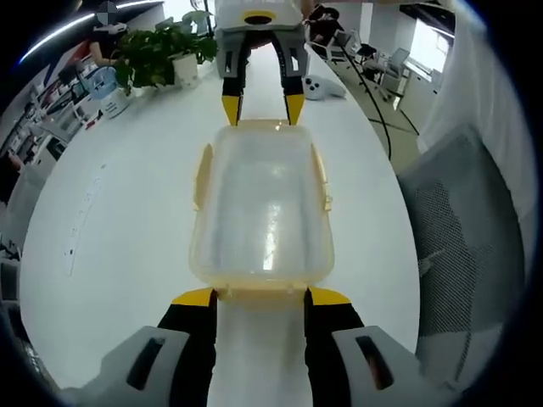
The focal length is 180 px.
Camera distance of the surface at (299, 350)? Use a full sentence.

The camera sees the surface at (299, 350) at a depth of 13.9 cm.

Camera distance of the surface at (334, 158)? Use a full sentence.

The camera sees the surface at (334, 158) at a depth of 26.9 cm.

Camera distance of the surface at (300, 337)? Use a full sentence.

The camera sees the surface at (300, 337) at a depth of 14.7 cm.

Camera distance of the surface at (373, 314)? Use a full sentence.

The camera sees the surface at (373, 314) at a depth of 15.3 cm.

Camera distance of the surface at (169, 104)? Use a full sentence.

The camera sees the surface at (169, 104) at a depth of 38.6 cm.

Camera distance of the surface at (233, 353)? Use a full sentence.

The camera sees the surface at (233, 353) at a depth of 13.7 cm.

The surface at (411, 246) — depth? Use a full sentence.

The estimated depth of the surface at (411, 246) from the camera is 19.2 cm.

